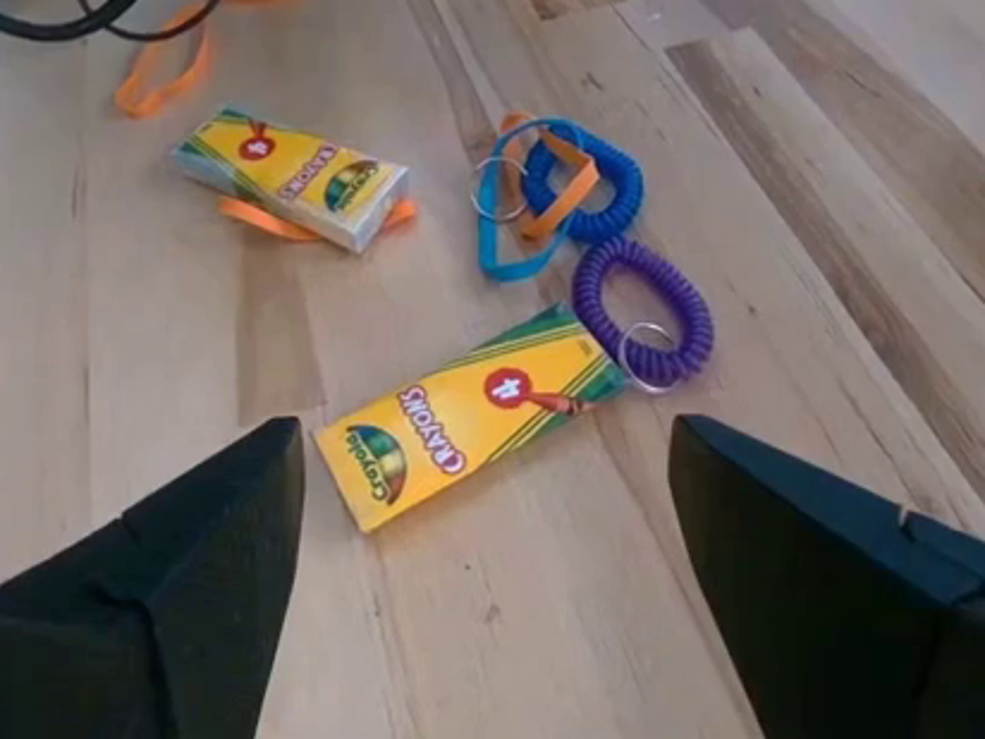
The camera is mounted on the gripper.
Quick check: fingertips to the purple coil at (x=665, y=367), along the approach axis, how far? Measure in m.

0.137 metres

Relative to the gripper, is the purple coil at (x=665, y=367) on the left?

No

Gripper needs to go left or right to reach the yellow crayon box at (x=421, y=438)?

Left

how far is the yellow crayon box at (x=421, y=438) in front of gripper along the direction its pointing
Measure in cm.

11.6 centimetres

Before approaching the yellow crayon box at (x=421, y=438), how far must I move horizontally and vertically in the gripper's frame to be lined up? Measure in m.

0.014 metres to the left, 0.067 metres down

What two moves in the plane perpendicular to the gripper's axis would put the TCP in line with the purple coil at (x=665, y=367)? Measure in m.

0.067 metres to the right, 0.052 metres down

